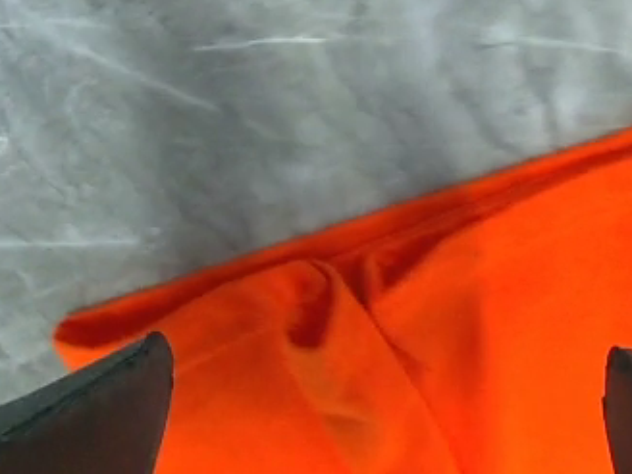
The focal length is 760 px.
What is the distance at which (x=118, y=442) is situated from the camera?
12.8 centimetres

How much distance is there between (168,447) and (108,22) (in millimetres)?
117

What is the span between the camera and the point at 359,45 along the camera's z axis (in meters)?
0.190

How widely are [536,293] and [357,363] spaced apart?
0.190 feet

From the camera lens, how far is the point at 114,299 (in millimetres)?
206

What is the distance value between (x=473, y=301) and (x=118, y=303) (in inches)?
3.86

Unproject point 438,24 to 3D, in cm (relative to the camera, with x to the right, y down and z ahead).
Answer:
(3.1, -5.4, 19.1)

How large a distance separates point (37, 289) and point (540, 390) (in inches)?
5.98

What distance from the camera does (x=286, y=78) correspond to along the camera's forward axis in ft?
0.625

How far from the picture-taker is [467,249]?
210mm

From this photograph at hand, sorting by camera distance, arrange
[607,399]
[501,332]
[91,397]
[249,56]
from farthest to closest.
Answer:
[501,332] → [249,56] → [607,399] → [91,397]

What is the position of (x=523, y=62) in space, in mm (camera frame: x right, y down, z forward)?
(55, -47, 198)

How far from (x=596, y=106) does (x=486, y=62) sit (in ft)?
0.121

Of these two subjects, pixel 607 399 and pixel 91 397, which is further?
pixel 607 399

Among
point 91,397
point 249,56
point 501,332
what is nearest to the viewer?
point 91,397

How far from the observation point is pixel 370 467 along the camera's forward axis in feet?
0.786

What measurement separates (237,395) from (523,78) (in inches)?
4.72

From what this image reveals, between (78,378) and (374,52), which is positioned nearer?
(78,378)

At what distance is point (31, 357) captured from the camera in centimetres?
20.8

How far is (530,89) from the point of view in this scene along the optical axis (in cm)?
20.2

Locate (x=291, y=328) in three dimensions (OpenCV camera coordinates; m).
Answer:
(-0.006, 0.025, 0.210)

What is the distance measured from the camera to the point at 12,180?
7.48 inches

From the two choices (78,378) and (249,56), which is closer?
(78,378)
